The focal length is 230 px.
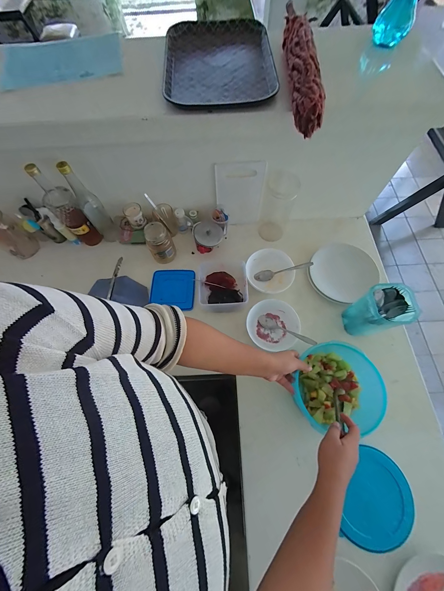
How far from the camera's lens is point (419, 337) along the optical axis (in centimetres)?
139.7

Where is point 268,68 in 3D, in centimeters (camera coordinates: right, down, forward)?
(10.8, -52.7, 53.1)

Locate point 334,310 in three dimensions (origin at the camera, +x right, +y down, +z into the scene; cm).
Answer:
(33.7, 4.6, 68.3)

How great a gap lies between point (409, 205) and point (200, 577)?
6.592ft

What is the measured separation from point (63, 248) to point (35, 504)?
875 millimetres

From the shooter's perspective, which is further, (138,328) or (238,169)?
(238,169)

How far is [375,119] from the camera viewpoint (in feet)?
1.693

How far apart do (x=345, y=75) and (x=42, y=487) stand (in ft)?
3.184

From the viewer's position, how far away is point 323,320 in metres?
0.672

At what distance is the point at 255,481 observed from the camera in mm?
545

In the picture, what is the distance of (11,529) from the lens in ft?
0.426

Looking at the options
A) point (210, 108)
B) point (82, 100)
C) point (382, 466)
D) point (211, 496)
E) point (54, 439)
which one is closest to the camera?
point (54, 439)

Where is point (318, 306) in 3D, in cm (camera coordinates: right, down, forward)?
(28.9, 3.3, 68.9)

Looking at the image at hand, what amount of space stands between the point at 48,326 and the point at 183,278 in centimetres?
53.3

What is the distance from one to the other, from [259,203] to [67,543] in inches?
29.86

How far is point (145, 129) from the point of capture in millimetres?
497

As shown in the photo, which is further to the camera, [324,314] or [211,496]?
[324,314]

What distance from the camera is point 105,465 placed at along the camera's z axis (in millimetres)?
175

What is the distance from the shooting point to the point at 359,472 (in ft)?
1.766

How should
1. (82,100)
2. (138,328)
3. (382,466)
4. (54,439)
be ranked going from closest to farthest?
(54,439), (138,328), (382,466), (82,100)

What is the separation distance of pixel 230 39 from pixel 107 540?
3.080 ft

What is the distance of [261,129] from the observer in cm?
52.1

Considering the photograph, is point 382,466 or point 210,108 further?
point 382,466
